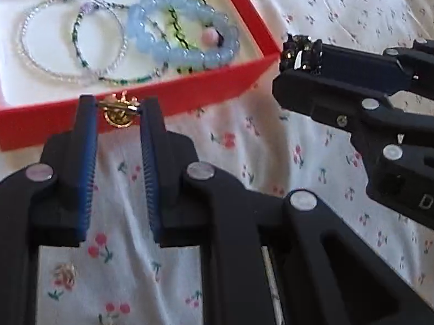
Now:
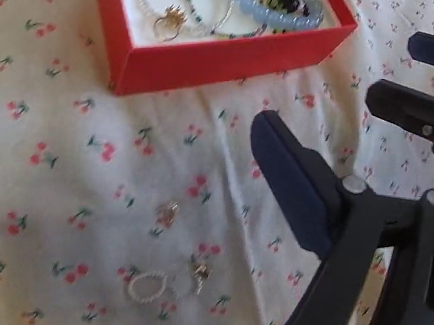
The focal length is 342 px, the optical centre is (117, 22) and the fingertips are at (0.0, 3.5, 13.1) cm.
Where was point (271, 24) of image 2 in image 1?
[173, 62]
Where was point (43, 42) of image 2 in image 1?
out of view
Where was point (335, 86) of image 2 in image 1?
[260, 120]
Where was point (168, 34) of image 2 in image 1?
[48, 83]
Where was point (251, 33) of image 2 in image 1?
[147, 76]
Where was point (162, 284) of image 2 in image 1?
out of view
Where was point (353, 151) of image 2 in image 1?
[284, 190]
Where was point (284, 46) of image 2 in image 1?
[192, 85]
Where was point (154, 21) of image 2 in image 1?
[32, 70]
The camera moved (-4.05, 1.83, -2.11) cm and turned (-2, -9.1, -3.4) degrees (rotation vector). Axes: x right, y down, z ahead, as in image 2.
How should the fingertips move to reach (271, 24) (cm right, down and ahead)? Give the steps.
Same point in image 1: (173, 62)
Lens distortion: too large to triangulate
Depth ≈ 21.6 cm
Right of the camera ≈ 10.5 cm
Down from the camera ≈ 0.1 cm
Offset = (right, down, depth) − fingertips = (10.5, 0.1, 21.6) − (0.0, 3.5, 13.1) = (10.5, -3.4, 8.5) cm
Between the fingers? no
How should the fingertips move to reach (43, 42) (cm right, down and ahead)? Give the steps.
Same point in image 1: out of view, so can't triangulate
Depth ≈ 21.2 cm
Right of the camera = (x − centre x) × depth ÷ focal length = (43 − 117) × 21.2 ÷ 342 = -4.6 cm
Down from the camera = (y − centre y) × depth ÷ focal length = (42 − 22) × 21.2 ÷ 342 = 1.2 cm
Offset = (right, down, depth) − fingertips = (-4.6, 1.2, 21.2) − (0.0, 3.5, 13.1) = (-4.6, -2.3, 8.1) cm
Between the fingers? no
